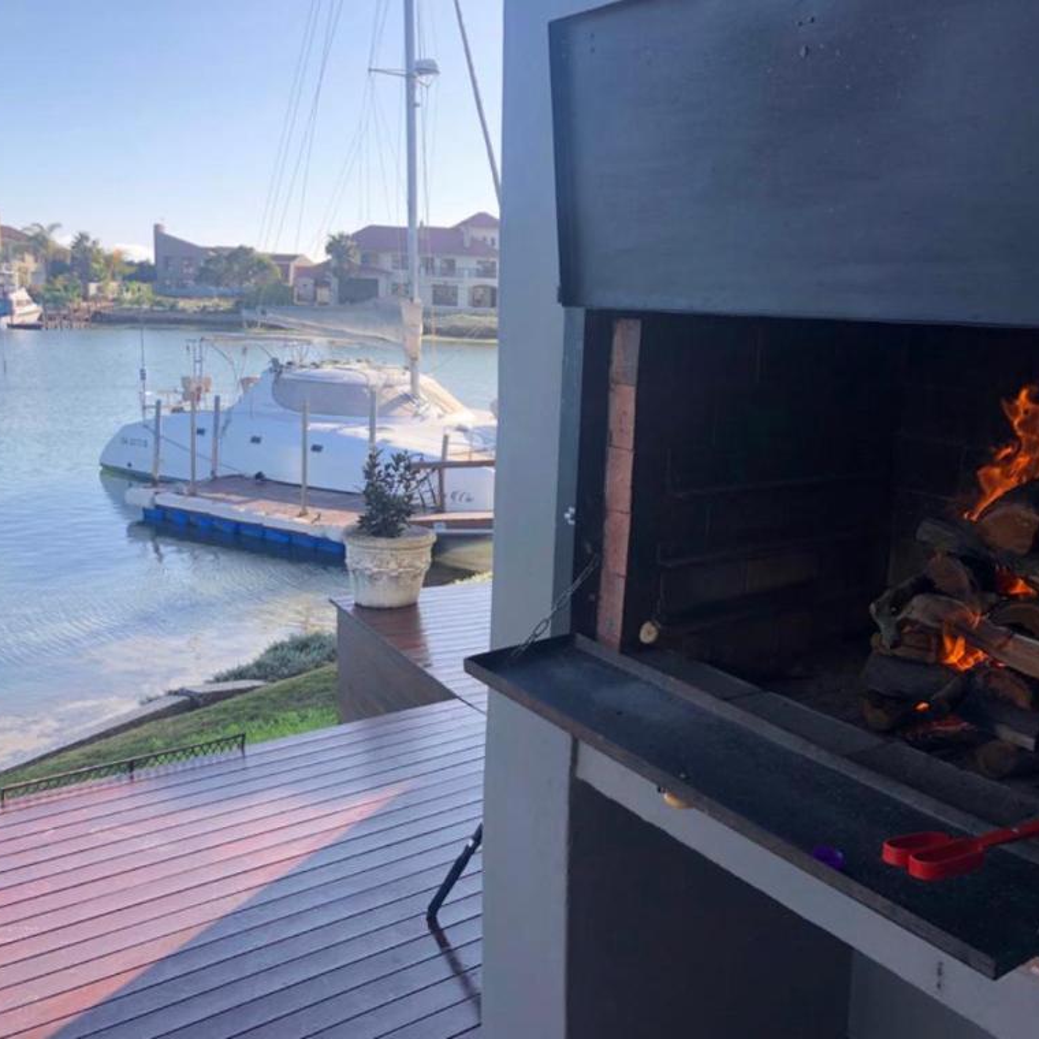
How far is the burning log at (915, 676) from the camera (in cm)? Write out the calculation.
Opposite edges: (866, 661), (958, 681)
Physical size ≈ 16.1 cm
Size in pixels = sqrt((958 - 866)^2 + (681 - 661)^2) = 94 px
Focal length ≈ 1020 px
Depth = focal length * physical size / size in pixels = 1020 * 16.1 / 94 = 174.7 cm
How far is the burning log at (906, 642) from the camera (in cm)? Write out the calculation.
Opposite edges: (872, 638), (941, 648)
Physical size ≈ 12.3 cm
Size in pixels = sqrt((941 - 872)^2 + (648 - 638)^2) = 70 px
Depth = focal length * physical size / size in pixels = 1020 * 12.3 / 70 = 179.2 cm
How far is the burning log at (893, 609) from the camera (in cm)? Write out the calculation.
Opposite edges: (924, 575), (877, 644)
Physical size ≈ 15.2 cm
Size in pixels = sqrt((924 - 877)^2 + (644 - 575)^2) = 83 px
Depth = focal length * physical size / size in pixels = 1020 * 15.2 / 83 = 186.8 cm
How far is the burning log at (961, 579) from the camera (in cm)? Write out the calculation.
Opposite edges: (926, 562), (990, 595)
Physical size ≈ 12.4 cm
Size in pixels = sqrt((990 - 926)^2 + (595 - 562)^2) = 72 px
Depth = focal length * physical size / size in pixels = 1020 * 12.4 / 72 = 175.7 cm
